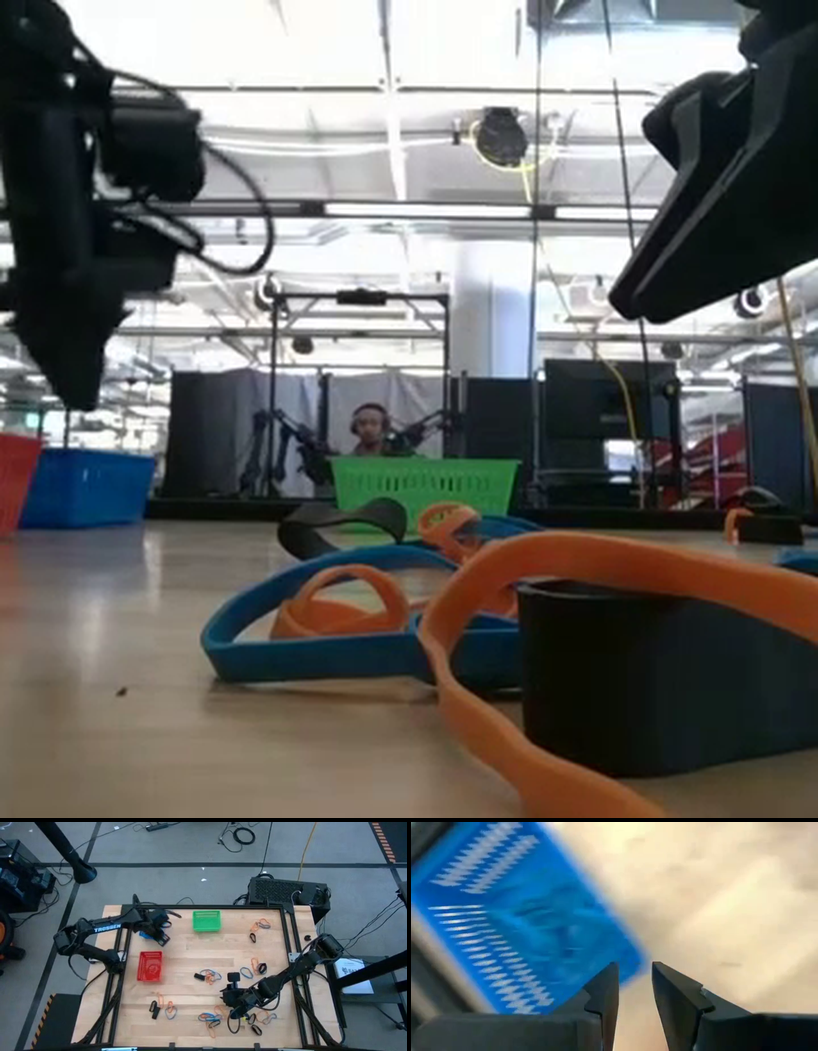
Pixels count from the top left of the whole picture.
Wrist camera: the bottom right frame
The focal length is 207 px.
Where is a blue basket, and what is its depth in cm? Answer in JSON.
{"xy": [507, 917], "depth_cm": 19.9}
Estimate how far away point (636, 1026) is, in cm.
20.2
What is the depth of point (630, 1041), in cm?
20.4
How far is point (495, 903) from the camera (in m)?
0.198
